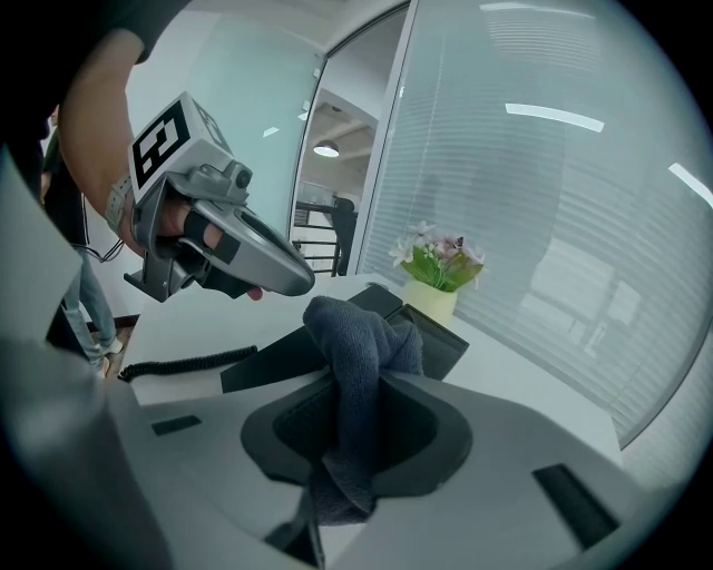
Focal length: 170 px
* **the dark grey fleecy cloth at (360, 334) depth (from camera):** 3.9 inches
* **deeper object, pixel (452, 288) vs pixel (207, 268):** pixel (452, 288)
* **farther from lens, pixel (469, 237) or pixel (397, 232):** pixel (397, 232)
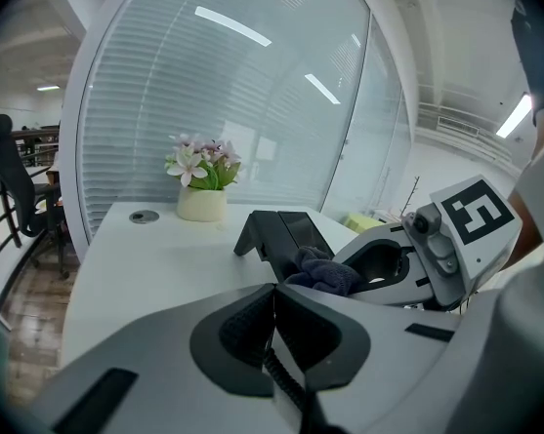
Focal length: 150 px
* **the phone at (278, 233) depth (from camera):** 7.6 inches
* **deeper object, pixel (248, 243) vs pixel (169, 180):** pixel (169, 180)
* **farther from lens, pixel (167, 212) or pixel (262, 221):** pixel (167, 212)
